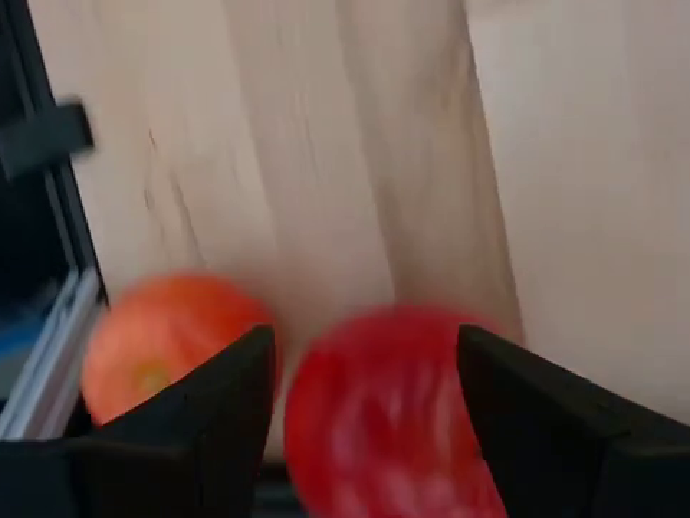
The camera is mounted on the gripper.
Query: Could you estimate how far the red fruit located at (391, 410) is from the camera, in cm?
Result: 12.7
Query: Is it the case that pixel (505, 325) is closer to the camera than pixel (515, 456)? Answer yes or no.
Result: no
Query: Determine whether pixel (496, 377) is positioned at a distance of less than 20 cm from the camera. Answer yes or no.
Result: yes
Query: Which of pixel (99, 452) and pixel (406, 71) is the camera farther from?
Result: pixel (406, 71)
